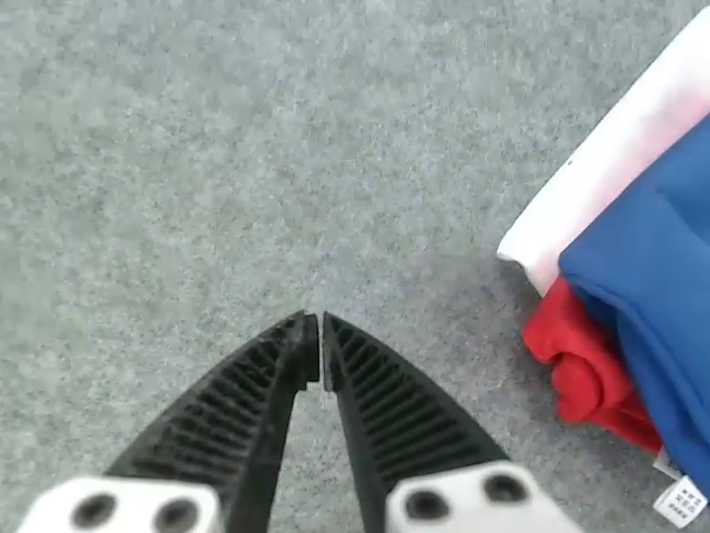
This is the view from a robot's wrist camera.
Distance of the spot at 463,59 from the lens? 8.1 in
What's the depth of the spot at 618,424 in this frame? 8.0 in
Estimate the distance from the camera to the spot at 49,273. 7.5 in
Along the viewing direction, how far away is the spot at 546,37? 8.3 in
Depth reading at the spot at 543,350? 7.3 in
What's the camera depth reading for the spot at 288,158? 7.8 in
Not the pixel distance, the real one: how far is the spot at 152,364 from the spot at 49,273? 2.0 in
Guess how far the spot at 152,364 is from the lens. 7.8 in
